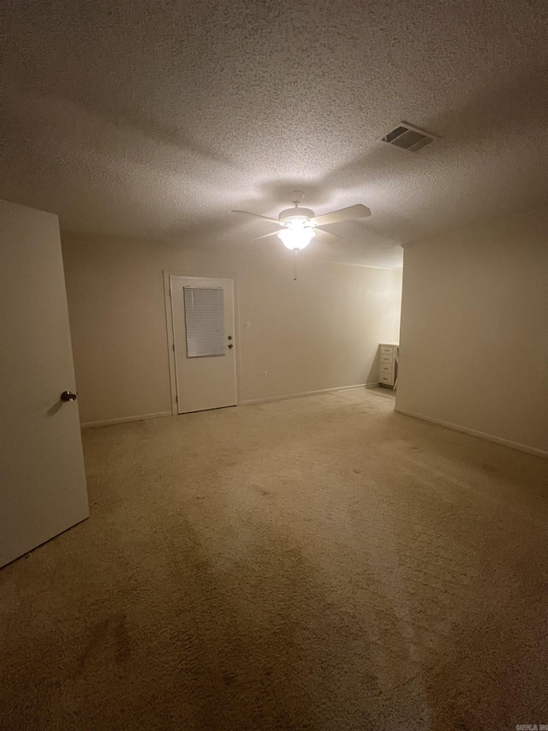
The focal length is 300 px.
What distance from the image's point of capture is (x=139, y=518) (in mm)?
2049

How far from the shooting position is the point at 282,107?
1.45 meters

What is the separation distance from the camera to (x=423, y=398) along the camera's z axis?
4.02m

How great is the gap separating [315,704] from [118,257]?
4.18 meters

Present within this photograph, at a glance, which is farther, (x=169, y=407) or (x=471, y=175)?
(x=169, y=407)

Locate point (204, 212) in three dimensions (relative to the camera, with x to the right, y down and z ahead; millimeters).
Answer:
(-665, -1460, 2822)

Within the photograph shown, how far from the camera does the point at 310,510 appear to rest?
212cm

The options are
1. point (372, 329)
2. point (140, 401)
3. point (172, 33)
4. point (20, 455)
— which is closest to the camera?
point (172, 33)

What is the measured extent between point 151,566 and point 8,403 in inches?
46.3

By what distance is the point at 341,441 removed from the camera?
3.27 m

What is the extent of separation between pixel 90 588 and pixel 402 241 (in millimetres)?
4471

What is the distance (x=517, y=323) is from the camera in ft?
9.91

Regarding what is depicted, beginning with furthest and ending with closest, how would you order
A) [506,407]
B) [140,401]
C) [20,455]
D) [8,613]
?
1. [140,401]
2. [506,407]
3. [20,455]
4. [8,613]

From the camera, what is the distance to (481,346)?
333 centimetres

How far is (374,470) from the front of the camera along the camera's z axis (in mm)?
2666

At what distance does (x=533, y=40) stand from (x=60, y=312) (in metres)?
2.53

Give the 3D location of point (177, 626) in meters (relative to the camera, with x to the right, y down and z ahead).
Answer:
(-0.43, 1.16, 1.32)

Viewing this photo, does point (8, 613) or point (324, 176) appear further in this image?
point (324, 176)

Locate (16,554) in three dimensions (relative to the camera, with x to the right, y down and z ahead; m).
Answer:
(-1.46, 1.08, 1.69)

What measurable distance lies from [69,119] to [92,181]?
73 cm

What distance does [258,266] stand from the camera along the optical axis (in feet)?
14.6

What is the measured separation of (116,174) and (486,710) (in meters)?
3.31

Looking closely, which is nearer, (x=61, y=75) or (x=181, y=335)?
(x=61, y=75)
